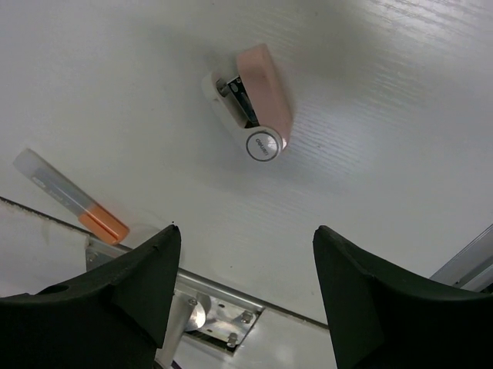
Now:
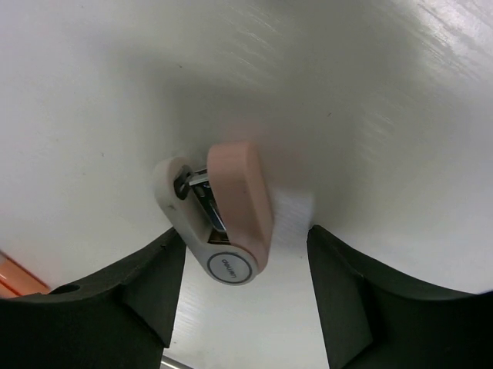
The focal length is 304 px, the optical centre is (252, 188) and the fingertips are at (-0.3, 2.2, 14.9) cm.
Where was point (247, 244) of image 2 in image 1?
[272, 123]
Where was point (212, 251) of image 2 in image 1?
[248, 133]
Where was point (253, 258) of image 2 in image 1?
[277, 134]
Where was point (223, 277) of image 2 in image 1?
[258, 157]
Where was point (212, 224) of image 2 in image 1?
[247, 115]
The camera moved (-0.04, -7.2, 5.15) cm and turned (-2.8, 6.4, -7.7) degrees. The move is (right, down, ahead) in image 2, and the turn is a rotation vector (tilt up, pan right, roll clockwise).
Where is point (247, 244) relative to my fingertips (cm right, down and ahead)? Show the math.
Match in image 1: (272, 123)
Lens distortion: small
With the camera's turn undone = (272, 123) rotated by (2.8, -6.4, 7.7) degrees = (248, 109)
Parallax in y = 109 − 244 = -135 px
Pixels from centre = 109 − 188 = -79 px
Depth = (focal length × move down − pixels from centre × move ahead) / parallax = (304 × (-7.2) − (-79) × 5.15) / (-135) = (-2188.8 − (-406.85)) / (-135) = -1781.95 / (-135) = 13.2 cm
Right of the camera = (x − centre x) × depth / focal length = (247 − 252) × 13.2 / 304 = -0.2 cm
Down from the camera = (y − centre y) × depth / focal length = (244 − 188) × 13.2 / 304 = 2.4 cm
From the fingertips = (right, down, depth) − fingertips = (-0.2, 2.4, 13.2) − (-0.3, 2.2, 14.9) = (0.1, 0.2, -1.7) cm
Between the fingers? maybe
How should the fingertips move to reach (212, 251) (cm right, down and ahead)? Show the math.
Match in image 1: (248, 133)
Lens distortion: small
With the camera's turn undone = (248, 133) rotated by (2.8, -6.4, 7.7) degrees = (222, 115)
Parallax in y = 115 − 251 = -136 px
Pixels from centre = 115 − 188 = -73 px
Depth = (focal length × move down − pixels from centre × move ahead) / parallax = (304 × (-7.2) − (-73) × 5.15) / (-136) = (-2188.8 − (-375.95)) / (-136) = -1812.85 / (-136) = 13.3 cm
Right of the camera = (x − centre x) × depth / focal length = (212 − 252) × 13.3 / 304 = -1.8 cm
Down from the camera = (y − centre y) × depth / focal length = (251 − 188) × 13.3 / 304 = 2.8 cm
From the fingertips = (right, down, depth) − fingertips = (-1.8, 2.8, 13.3) − (-0.3, 2.2, 14.9) = (-1.5, 0.6, -1.6) cm
Between the fingers? yes
